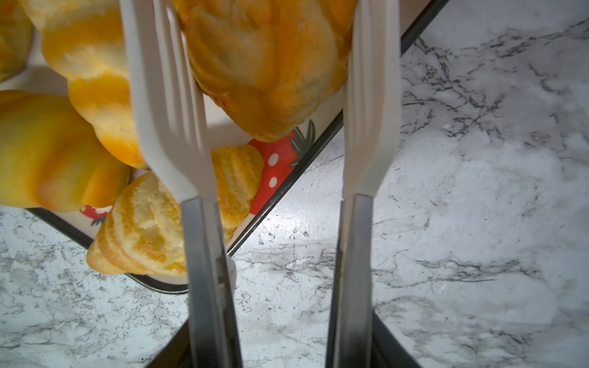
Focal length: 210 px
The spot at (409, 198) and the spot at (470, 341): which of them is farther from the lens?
the spot at (470, 341)
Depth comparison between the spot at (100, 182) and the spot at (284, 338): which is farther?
the spot at (284, 338)
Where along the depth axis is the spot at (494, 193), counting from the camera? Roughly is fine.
152mm
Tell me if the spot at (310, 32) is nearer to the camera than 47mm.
no
